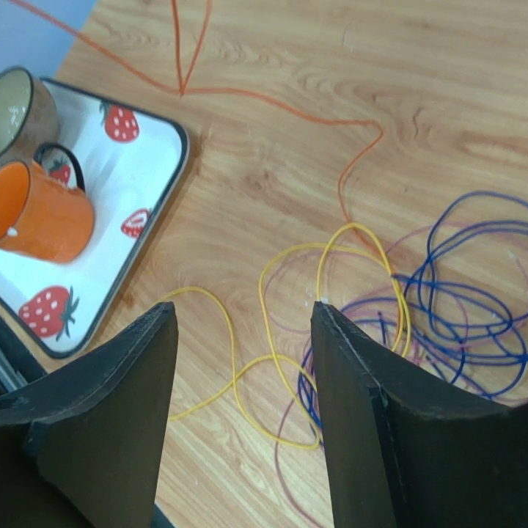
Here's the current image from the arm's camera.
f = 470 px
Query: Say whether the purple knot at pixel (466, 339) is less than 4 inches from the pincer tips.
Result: no
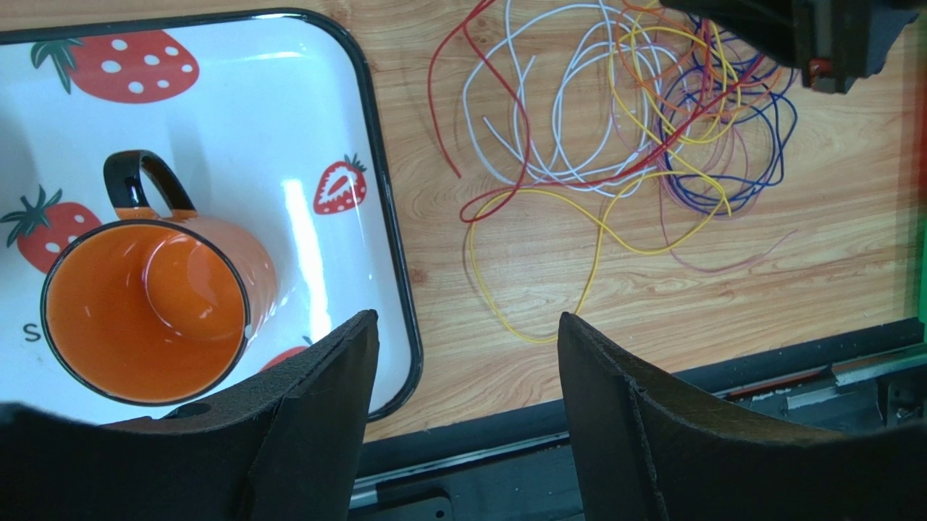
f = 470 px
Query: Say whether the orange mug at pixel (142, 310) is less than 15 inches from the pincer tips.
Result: yes
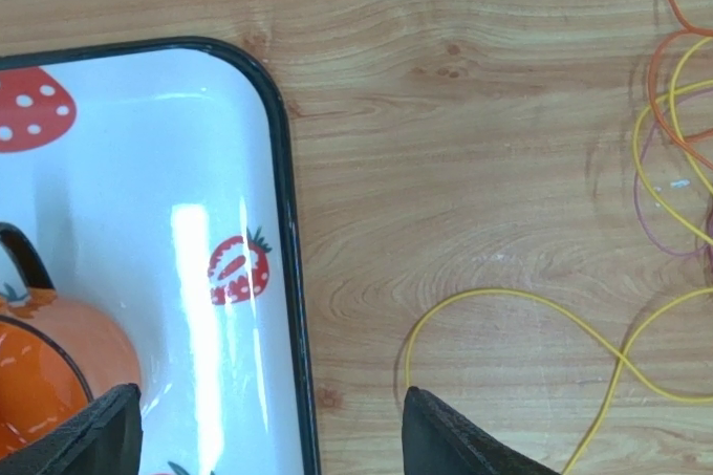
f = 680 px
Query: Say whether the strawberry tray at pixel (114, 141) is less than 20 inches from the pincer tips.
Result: yes
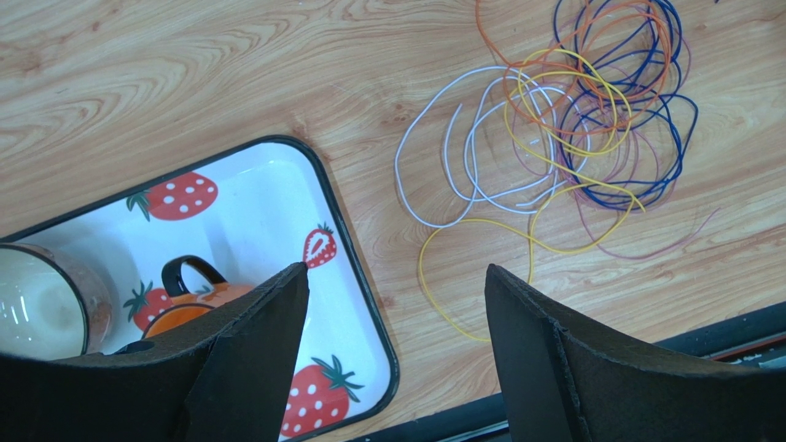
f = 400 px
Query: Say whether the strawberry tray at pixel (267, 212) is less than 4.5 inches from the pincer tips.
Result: no
